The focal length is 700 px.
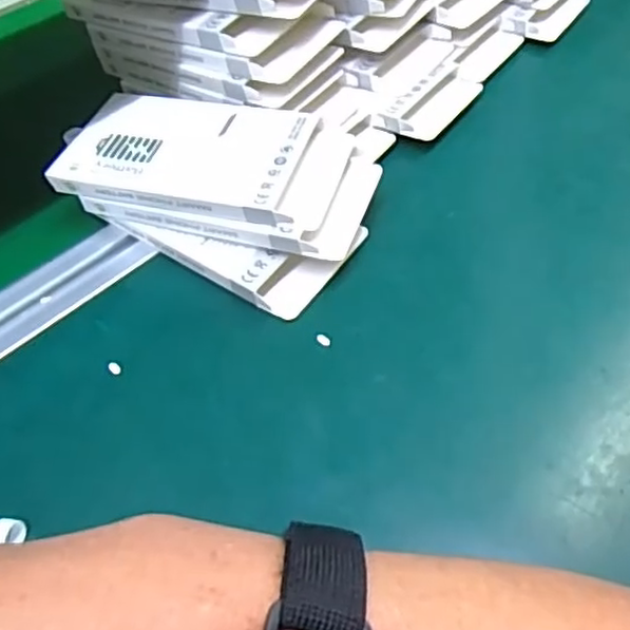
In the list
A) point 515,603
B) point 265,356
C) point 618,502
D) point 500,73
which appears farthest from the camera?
point 500,73

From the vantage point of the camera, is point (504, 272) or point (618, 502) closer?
point (618, 502)

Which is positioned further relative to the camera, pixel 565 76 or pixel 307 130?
pixel 565 76

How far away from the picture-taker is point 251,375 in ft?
1.115

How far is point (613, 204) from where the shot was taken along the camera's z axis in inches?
15.88

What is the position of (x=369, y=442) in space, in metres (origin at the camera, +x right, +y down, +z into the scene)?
(0.024, 0.055, 0.317)

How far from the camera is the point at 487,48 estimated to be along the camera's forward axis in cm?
48.8

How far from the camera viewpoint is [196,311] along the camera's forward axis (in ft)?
1.206

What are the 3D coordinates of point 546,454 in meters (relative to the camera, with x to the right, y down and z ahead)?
(0.101, 0.060, 0.314)

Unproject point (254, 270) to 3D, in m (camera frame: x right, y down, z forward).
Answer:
(-0.031, -0.024, 0.363)

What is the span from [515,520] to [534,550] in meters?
0.013

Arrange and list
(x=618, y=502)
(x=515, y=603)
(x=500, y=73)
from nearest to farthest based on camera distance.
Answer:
(x=515, y=603)
(x=618, y=502)
(x=500, y=73)

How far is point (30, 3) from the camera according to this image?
61.3cm

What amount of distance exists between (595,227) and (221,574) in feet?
0.969

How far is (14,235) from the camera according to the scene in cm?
44.0

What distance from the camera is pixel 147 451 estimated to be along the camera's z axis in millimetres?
322

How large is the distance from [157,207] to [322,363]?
12.2 centimetres

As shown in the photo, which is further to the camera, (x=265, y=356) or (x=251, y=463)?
(x=265, y=356)

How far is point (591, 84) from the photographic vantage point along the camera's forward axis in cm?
47.4

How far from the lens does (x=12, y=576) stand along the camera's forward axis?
0.191 meters

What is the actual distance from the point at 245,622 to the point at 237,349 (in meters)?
0.176

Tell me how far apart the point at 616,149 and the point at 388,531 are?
288 millimetres
